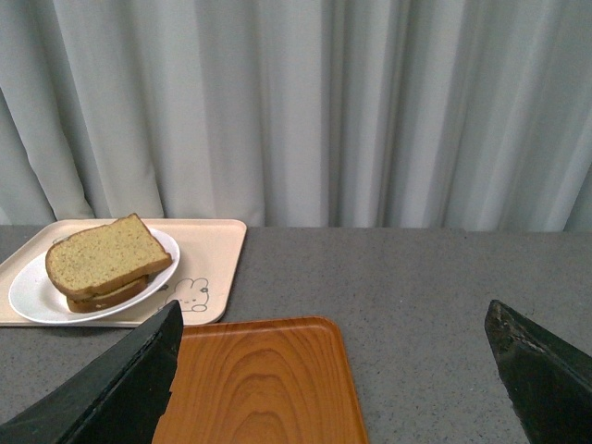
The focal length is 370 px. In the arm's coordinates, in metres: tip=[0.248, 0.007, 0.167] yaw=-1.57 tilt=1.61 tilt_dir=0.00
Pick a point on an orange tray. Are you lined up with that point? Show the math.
Orange tray: pixel (254, 379)
Spot straight below the gripper: below the picture
Offset right in the picture ≈ -0.062 m
Offset up in the picture ≈ 0.204 m
Picture right, in the arm's axes = (cos(yaw), sin(yaw)) = (cos(-1.57), sin(-1.57)) = (0.001, -1.000)
Picture up, in the arm's axes = (-sin(yaw), cos(yaw)) = (1.000, 0.001)
Move = offset right · picture right + offset up · picture up = -0.062 · (0.001, -1.000) + 0.204 · (1.000, 0.001) = (0.204, 0.062) m
Goal = tip + move = (0.248, 0.007) + (0.204, 0.062) = (0.452, 0.069) m
Distance to move = √(0.204² + 0.062²) = 0.213 m
Lined up (within 0.02 m)? 0.213 ≥ 0.02, so no
